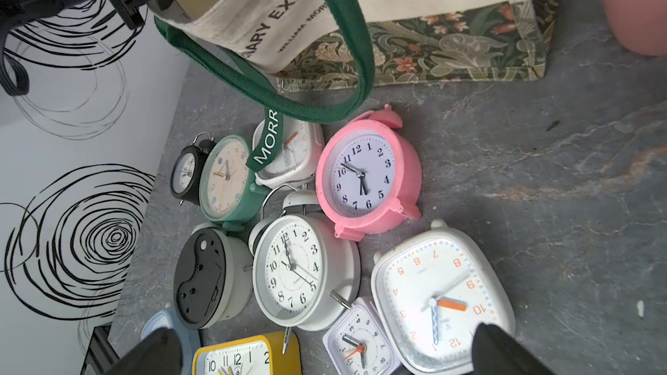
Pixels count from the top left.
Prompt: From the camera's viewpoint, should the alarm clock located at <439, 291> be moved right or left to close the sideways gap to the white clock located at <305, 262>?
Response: left

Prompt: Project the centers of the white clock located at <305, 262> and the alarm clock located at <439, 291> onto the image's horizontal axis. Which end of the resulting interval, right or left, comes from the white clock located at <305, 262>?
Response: left

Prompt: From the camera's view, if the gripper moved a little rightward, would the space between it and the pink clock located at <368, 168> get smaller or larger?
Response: smaller

